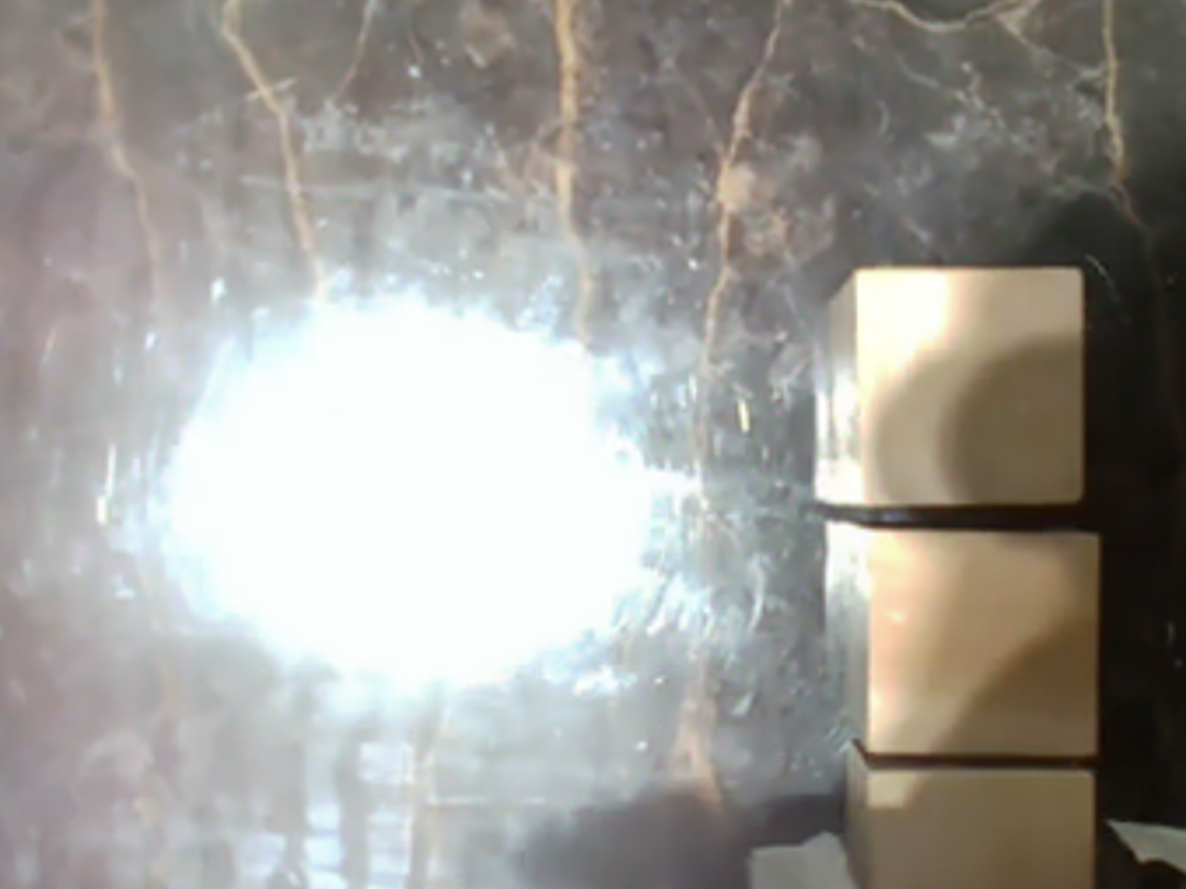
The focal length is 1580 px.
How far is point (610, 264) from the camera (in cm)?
23.3
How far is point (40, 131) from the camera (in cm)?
23.1
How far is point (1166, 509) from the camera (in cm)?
23.5
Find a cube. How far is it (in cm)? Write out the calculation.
Pixel: (953, 341)
Edges: (949, 271), (949, 505)
Apparent span = 505 - 271 = 234 px
Real span ≈ 3.0 cm
Distance = focal length × real span / apparent span = 1580 × 3.0 / 234 = 20.3 cm
